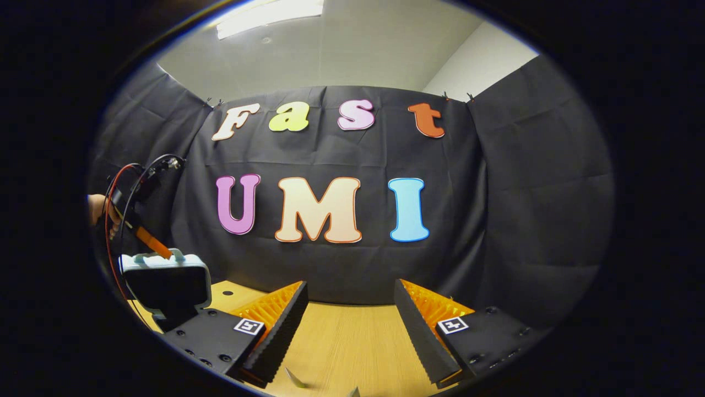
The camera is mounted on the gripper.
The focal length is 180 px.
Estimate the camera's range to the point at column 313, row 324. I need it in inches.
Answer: The point at column 313, row 324 sits about 18.7 in away.
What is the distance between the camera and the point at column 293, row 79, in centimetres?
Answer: Estimated at 156.2 cm.
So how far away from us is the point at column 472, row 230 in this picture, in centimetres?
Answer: Depth: 69.3 cm.
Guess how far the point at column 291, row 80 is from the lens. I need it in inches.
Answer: The camera is 62.6 in from the point at column 291, row 80.
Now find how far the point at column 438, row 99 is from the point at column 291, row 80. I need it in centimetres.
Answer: Roughly 182.4 cm.
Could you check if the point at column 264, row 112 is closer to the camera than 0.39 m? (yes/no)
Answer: No.
